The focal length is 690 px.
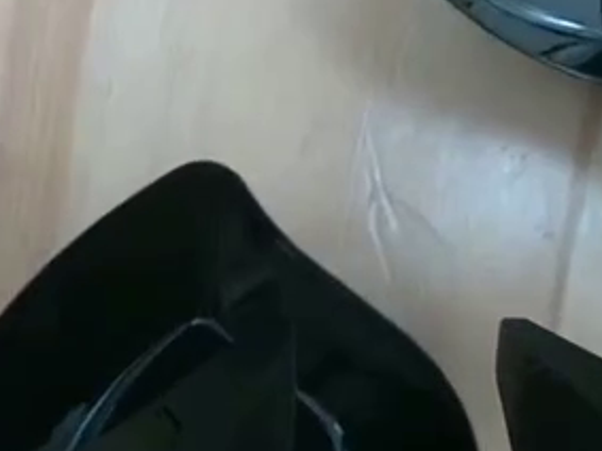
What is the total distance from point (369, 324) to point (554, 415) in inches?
1.78

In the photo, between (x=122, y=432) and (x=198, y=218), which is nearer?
(x=122, y=432)

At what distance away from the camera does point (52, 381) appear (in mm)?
122

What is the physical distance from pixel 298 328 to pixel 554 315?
0.05 meters

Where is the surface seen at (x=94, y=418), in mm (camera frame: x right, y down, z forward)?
(-36, 33, 121)

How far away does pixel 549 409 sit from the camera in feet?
0.28

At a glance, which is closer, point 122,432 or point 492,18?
point 122,432

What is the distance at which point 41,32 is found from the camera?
13.1 cm

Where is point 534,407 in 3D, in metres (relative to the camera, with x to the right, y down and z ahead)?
(0.031, 0.024, 0.089)

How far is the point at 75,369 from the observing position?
0.12 metres

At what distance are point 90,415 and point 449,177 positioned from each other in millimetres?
77

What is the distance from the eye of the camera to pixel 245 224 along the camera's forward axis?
12.4cm

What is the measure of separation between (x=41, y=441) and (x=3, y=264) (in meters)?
0.03

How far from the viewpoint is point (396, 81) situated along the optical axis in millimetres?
129

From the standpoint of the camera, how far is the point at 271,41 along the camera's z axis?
0.13m

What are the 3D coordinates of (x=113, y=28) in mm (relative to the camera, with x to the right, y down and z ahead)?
(-35, -37, 130)

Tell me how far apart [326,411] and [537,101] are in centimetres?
6.9

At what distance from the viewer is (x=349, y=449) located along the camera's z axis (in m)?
0.12

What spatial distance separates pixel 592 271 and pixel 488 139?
0.105 ft

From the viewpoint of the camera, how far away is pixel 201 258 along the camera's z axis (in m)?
0.12

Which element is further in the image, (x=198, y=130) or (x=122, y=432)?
(x=198, y=130)
